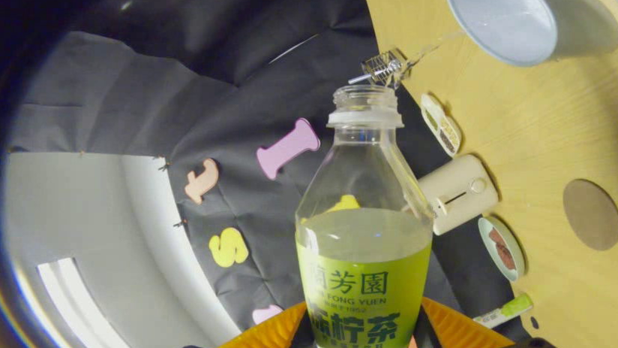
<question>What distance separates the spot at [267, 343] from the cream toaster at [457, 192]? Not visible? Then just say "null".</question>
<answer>roughly 43 centimetres</answer>
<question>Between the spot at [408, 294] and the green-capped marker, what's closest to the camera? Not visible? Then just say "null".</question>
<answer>the spot at [408, 294]</answer>
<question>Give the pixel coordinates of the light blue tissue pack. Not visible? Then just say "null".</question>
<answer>null</answer>
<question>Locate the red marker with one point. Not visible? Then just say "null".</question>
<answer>null</answer>
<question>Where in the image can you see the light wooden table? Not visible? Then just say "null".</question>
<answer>[553, 142]</answer>
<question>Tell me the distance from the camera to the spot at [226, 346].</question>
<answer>roughly 8 centimetres</answer>
